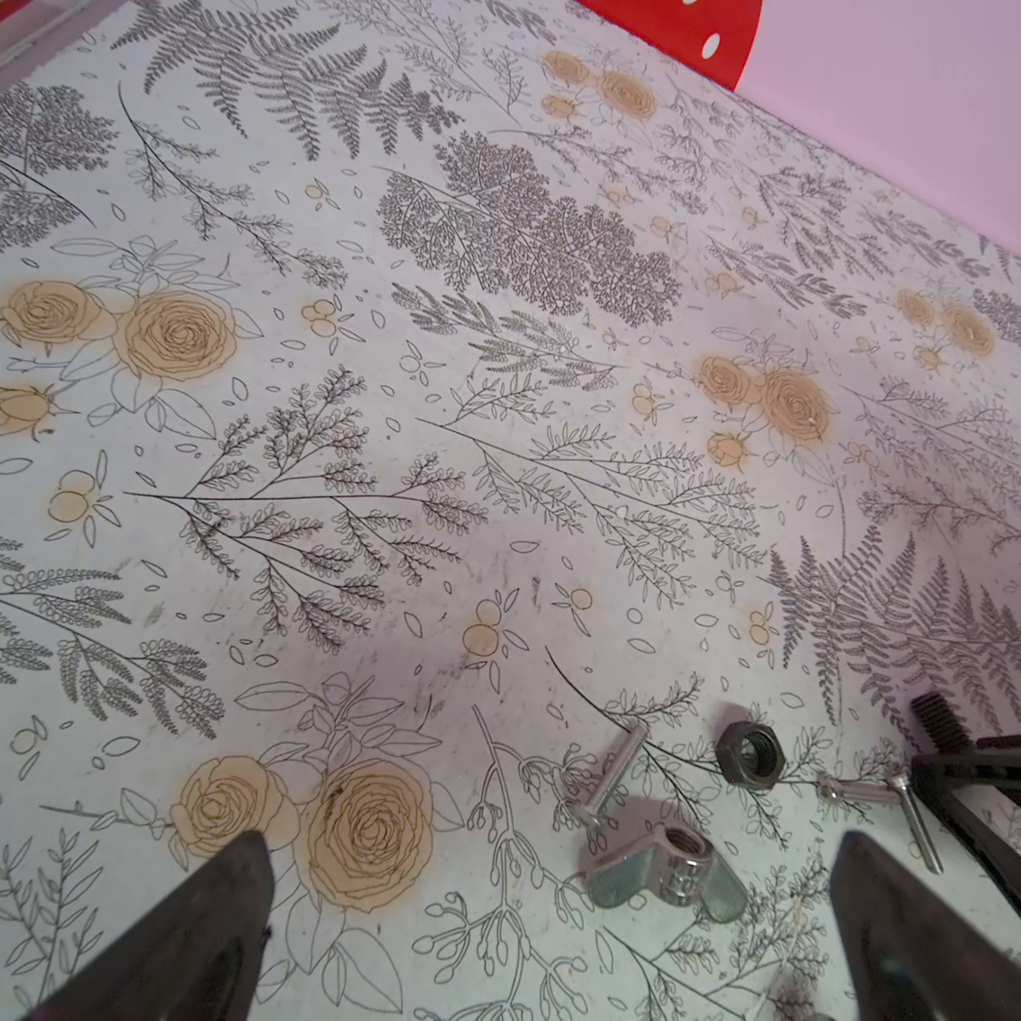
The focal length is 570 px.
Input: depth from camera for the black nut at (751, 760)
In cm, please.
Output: The depth is 21.3 centimeters.
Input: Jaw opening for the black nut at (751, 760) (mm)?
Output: Something like 24 millimeters.
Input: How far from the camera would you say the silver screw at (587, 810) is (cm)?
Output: About 18.9 centimeters from the camera.
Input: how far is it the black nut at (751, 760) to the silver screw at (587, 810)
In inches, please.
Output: Roughly 2.6 inches.
